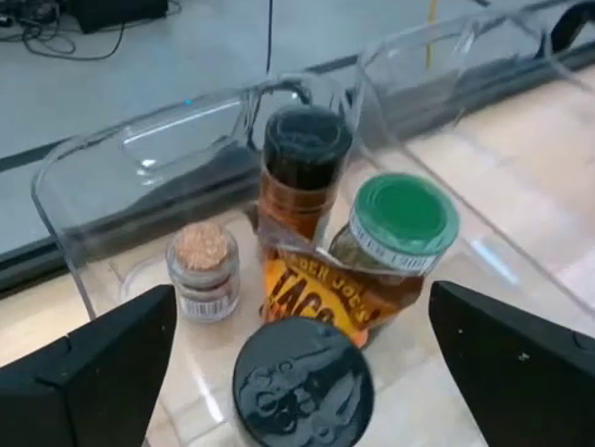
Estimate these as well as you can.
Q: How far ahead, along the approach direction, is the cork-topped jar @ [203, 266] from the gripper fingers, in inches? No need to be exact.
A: The cork-topped jar @ [203, 266]: 4 in.
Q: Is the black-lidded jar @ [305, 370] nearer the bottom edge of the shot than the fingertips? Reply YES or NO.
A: YES.
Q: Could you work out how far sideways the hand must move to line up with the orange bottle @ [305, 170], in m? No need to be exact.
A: 0.01 m to the right, approximately.
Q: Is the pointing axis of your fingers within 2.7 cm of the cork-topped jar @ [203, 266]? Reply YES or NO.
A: NO
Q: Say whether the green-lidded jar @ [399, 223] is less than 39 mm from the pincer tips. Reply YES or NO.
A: NO
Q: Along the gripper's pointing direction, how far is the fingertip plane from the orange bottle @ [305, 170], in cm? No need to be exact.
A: Around 10 cm to go.
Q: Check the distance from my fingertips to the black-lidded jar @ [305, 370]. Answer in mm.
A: 32 mm away.
